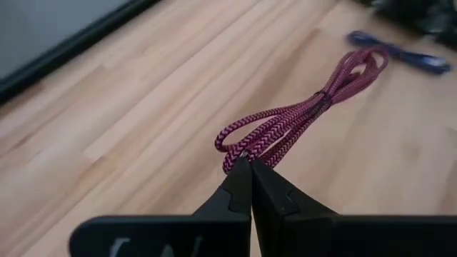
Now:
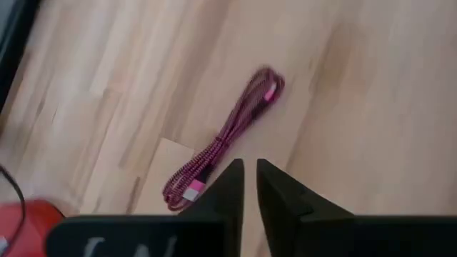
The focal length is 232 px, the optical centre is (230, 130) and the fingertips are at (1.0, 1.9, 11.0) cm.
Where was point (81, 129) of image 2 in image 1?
[57, 184]
